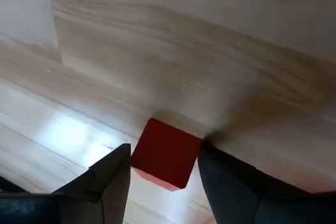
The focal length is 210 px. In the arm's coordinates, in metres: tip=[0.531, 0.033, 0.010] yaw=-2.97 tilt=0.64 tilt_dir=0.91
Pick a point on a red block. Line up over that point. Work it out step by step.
Red block: at (167, 152)
Going straight down, the gripper lands at: (164, 153)
Offset right in the picture ≈ 0.004 m
Offset up in the picture ≈ 0.010 m
Picture right, in the arm's axes = (cos(yaw), sin(yaw)) = (cos(-2.97), sin(-2.97)) = (-0.985, -0.171)
Picture up, in the arm's axes = (-sin(yaw), cos(yaw)) = (0.171, -0.985)
Move = offset right × picture right + offset up × picture up = 0.004 × (-0.985, -0.171) + 0.010 × (0.171, -0.985) = (-0.002, -0.011) m
Target = tip + move = (0.531, 0.033) + (-0.002, -0.011) = (0.529, 0.022) m
Distance to move = √((-0.002)² + (-0.011)²) = 0.011 m
Lined up already (within 0.02 m)? 0.011 < 0.02, so yes
